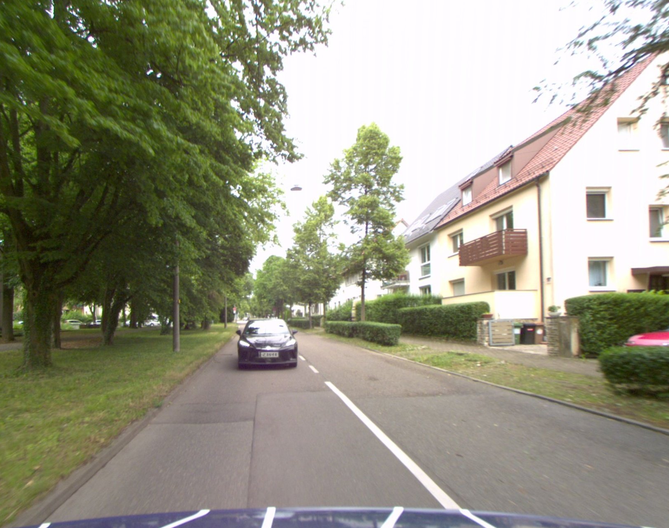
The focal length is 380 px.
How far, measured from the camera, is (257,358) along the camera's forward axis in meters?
10.2

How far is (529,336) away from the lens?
16.6m

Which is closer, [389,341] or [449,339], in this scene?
[389,341]

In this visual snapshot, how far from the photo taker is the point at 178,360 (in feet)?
40.9

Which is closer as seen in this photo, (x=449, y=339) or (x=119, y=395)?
(x=119, y=395)

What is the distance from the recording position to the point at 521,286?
61.8 ft

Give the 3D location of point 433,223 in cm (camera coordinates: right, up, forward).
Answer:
(639, 257, 2792)

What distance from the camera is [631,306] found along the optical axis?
41.1 ft

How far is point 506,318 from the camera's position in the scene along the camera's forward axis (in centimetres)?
1721

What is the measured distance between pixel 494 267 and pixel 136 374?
17.7 m

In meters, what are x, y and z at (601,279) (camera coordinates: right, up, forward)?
(10.97, -0.85, 18.07)

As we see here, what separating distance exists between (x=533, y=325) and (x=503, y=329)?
4.24 feet

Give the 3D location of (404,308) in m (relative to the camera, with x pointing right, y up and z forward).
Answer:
(4.11, -2.84, 24.24)

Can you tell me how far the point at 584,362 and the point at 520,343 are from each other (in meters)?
4.87

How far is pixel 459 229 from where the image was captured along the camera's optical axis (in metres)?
24.1

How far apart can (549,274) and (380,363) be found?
9.09 metres

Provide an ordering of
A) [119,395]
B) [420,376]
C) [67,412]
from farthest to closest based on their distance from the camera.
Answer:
[420,376], [119,395], [67,412]

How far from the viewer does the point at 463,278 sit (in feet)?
77.6

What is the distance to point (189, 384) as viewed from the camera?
27.4 feet

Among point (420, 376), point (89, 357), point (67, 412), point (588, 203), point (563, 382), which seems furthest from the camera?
point (588, 203)

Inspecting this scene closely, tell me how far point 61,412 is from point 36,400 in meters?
1.60

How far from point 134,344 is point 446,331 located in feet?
58.5

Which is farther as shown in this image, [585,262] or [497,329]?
[585,262]
